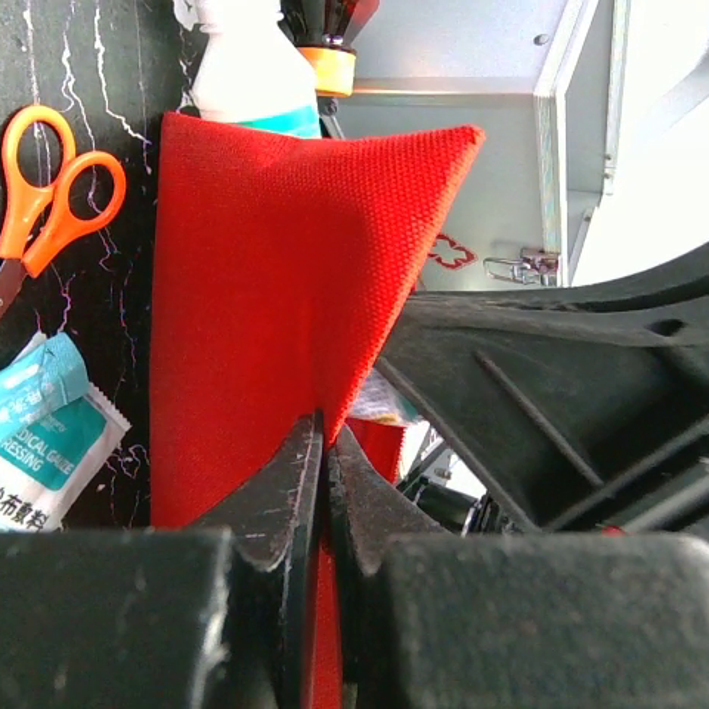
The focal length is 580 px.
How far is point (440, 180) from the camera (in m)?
0.122
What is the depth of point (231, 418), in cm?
16.5
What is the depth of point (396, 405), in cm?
17.0
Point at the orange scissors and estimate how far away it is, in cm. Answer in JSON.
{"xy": [27, 200], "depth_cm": 17.0}
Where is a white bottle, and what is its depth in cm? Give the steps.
Pixel: (254, 81)
Endpoints: (200, 68), (312, 68)
Size in pixels = 312 - 200 = 112 px
Actual size ≈ 4.0 cm
Depth = focal length × actual size / size in pixels = 580 × 4.0 / 112 = 20.7 cm
